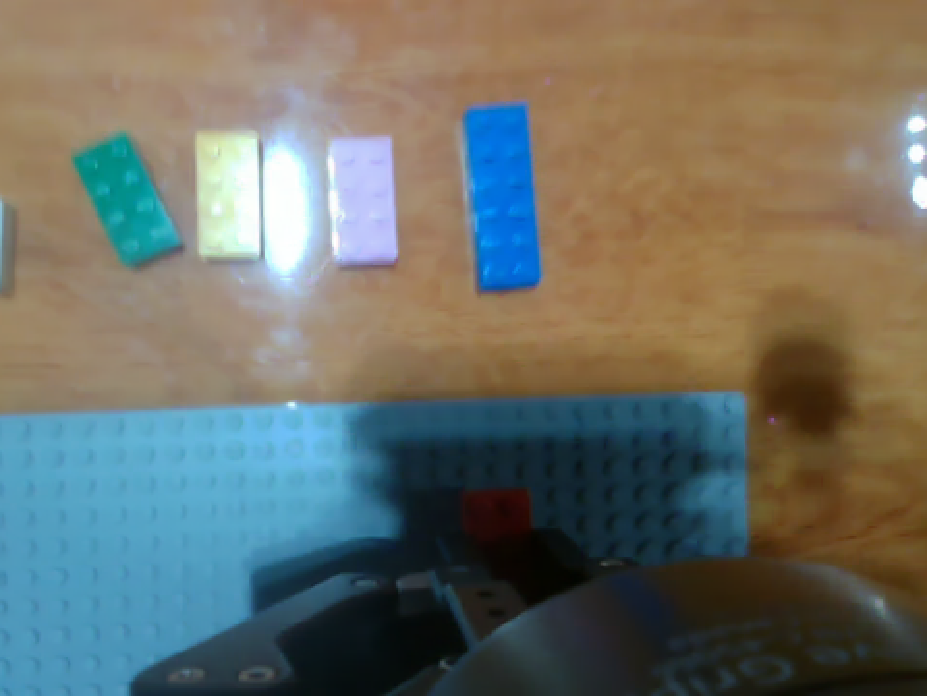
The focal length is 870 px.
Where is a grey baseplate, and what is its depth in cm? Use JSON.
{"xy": [14, 524], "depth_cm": 23.3}
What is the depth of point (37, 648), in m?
0.23
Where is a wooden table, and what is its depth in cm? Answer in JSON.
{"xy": [304, 366], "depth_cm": 23.8}
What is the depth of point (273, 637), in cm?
11.4
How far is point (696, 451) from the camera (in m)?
0.24
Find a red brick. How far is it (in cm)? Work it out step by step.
Pixel: (499, 511)
Edge pixels: (462, 518), (529, 514)
Span in pixels = sqrt((529 - 462)**2 + (518 - 514)**2) = 67 px
True span ~ 1.5 cm
Depth = focal length * true span / span in pixels = 870 * 1.5 / 67 = 19.5 cm
